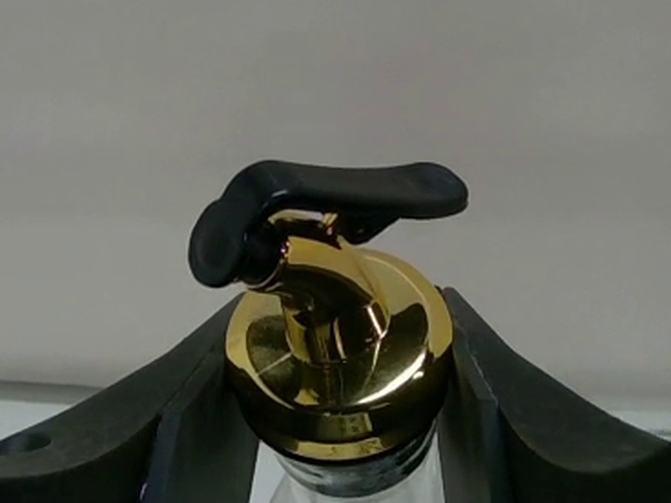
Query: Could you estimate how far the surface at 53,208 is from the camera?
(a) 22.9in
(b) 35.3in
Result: a
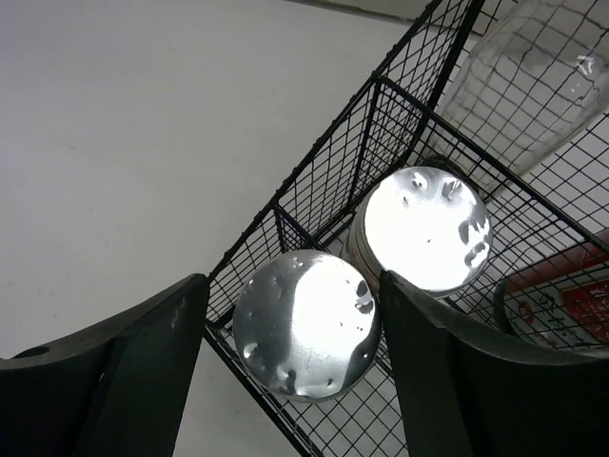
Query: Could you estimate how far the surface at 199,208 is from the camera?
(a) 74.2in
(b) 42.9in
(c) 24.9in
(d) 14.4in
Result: d
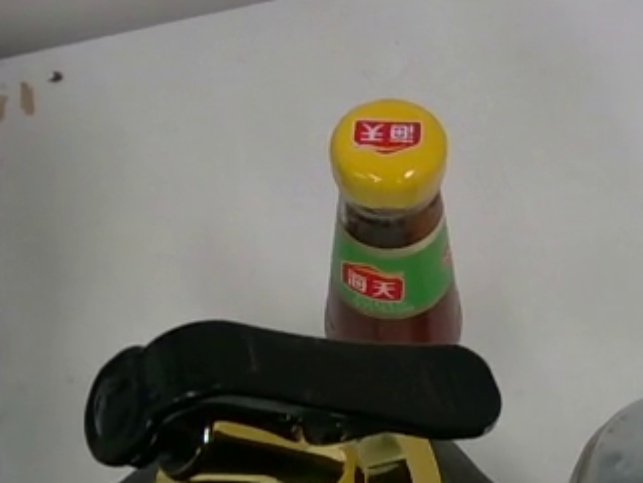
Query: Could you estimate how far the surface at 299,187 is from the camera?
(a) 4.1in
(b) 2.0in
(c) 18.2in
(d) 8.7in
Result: c
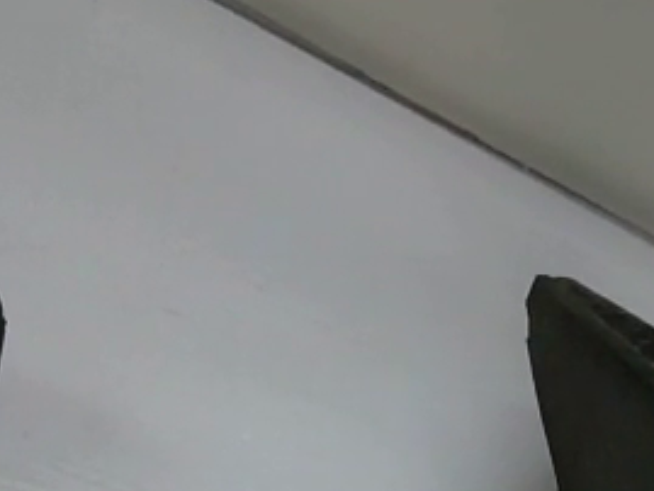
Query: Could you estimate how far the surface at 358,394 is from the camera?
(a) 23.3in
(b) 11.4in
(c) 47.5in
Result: a
